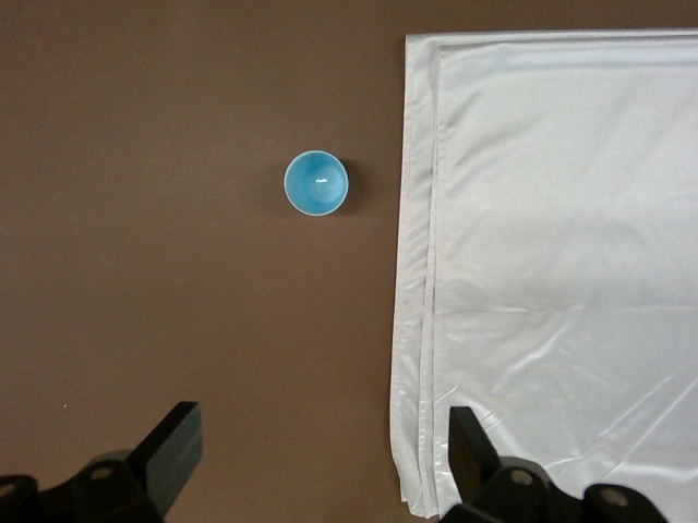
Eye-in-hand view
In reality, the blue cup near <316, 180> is 84 mm wide.
